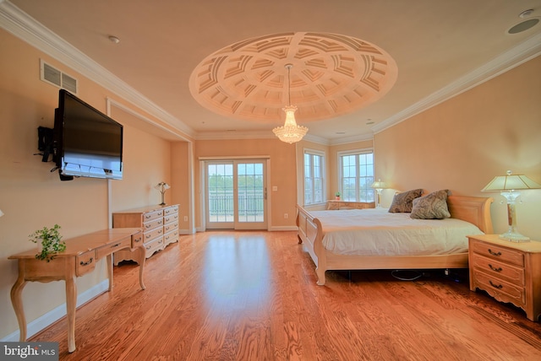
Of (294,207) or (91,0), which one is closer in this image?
(91,0)

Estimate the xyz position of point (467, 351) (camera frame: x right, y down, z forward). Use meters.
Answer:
(1.41, 1.22, 1.64)

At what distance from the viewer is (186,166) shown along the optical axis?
5.81 metres

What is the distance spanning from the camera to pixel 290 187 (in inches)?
238

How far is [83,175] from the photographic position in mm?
2199

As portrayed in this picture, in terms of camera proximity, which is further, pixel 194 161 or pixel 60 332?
pixel 194 161

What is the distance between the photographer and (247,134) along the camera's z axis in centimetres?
602

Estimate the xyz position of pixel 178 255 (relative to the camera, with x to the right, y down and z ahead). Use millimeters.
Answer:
(-1588, 1310, 3980)

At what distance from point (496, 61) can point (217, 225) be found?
6.00 meters

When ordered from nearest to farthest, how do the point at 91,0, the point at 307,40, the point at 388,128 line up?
the point at 91,0 < the point at 307,40 < the point at 388,128

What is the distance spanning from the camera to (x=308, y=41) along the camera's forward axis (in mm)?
2777

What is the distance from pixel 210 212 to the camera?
6258 millimetres

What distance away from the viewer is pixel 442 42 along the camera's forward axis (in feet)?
7.73

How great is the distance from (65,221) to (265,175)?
4332 mm

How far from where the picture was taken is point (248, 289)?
2.66m

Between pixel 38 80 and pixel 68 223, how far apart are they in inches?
52.6

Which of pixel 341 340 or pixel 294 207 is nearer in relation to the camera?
pixel 341 340

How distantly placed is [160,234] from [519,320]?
4720 mm

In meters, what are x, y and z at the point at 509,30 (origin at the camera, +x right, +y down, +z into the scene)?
(2.28, -1.44, 2.20)

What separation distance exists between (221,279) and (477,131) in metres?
3.90

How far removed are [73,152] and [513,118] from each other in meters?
4.59

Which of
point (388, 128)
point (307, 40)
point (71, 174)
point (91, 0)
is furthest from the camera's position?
point (388, 128)

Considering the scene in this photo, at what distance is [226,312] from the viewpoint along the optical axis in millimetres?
2195
